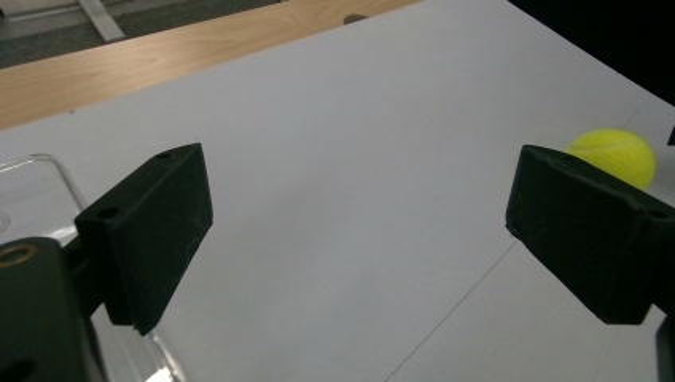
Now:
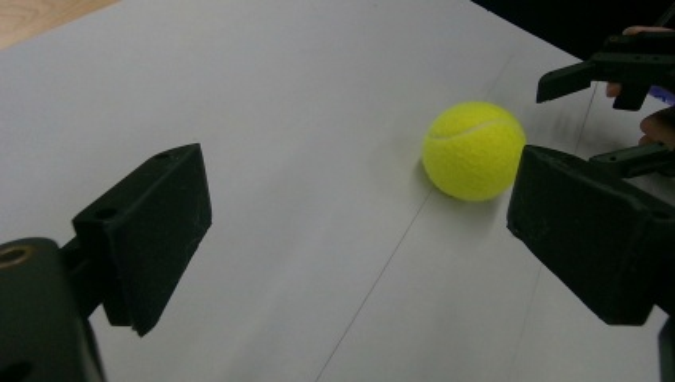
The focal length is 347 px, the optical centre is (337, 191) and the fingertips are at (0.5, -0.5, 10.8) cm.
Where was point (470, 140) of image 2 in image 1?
[610, 153]
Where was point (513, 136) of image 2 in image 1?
[646, 155]
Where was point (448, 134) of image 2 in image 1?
[590, 147]
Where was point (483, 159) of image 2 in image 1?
[618, 167]
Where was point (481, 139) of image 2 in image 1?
[620, 153]
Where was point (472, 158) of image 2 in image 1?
[609, 165]
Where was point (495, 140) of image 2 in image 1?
[632, 156]
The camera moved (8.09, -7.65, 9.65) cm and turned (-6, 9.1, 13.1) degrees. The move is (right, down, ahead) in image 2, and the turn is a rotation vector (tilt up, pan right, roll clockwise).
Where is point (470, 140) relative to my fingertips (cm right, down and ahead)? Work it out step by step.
Match in image 1: (610, 153)
Lens distortion: small
With the camera's turn undone = (610, 153) rotated by (6, -9.1, -13.1) degrees = (518, 71)
Shift in y = 71 - 140 = -69 px
Pixels from centre = 71 - 191 = -120 px
Depth = (focal length · move down - pixels from centre · move ahead) / shift = (347 · (-7.65) - (-120) · 9.65) / (-69) = (-2654.55 - (-1158)) / (-69) = -1496.55 / (-69) = 21.7 cm
Right of the camera = (x - centre x) · depth / focal length = (470 - 337) · 21.7 / 347 = 8.3 cm
Down from the camera = (y - centre y) · depth / focal length = (140 - 191) · 21.7 / 347 = -3.2 cm
Offset = (right, down, depth) - fingertips = (8.3, -3.2, 21.7) - (0.5, -0.5, 10.8) = (7.8, -2.7, 10.9) cm
Between the fingers? no
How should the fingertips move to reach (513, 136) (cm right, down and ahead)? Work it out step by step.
Match in image 1: (646, 155)
Lens distortion: small
With the camera's turn undone = (646, 155) rotated by (6, -9.1, -13.1) degrees = (547, 67)
Shift in y = 67 - 136 = -69 px
Pixels from centre = 67 - 191 = -124 px
Depth = (focal length · move down - pixels from centre · move ahead) / shift = (347 · (-7.65) - (-124) · 9.65) / (-69) = (-2654.55 - (-1196.6)) / (-69) = -1457.95 / (-69) = 21.1 cm
Right of the camera = (x - centre x) · depth / focal length = (513 - 337) · 21.1 / 347 = 10.7 cm
Down from the camera = (y - centre y) · depth / focal length = (136 - 191) · 21.1 / 347 = -3.3 cm
Offset = (right, down, depth) - fingertips = (10.7, -3.3, 21.1) - (0.5, -0.5, 10.8) = (10.2, -2.8, 10.3) cm
Between the fingers? no
